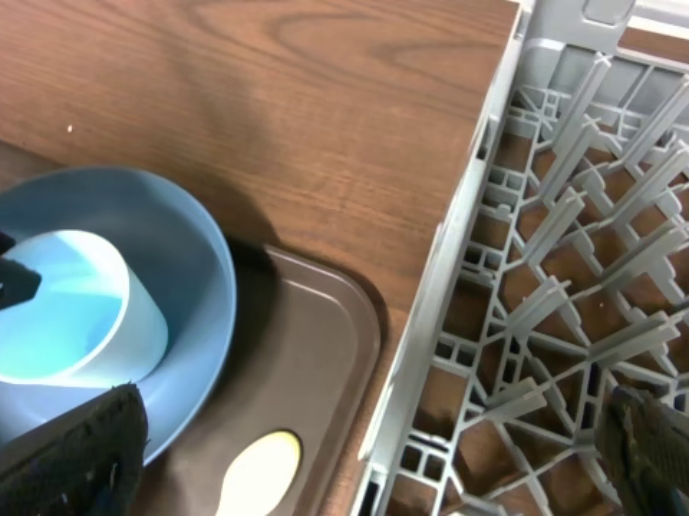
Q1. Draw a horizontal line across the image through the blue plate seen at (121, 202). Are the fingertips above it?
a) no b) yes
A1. a

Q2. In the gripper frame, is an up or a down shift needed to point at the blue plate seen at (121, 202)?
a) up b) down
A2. b

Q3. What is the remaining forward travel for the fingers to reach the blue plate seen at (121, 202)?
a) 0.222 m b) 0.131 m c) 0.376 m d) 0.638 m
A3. a

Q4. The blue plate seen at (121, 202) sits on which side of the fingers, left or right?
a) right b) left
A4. b

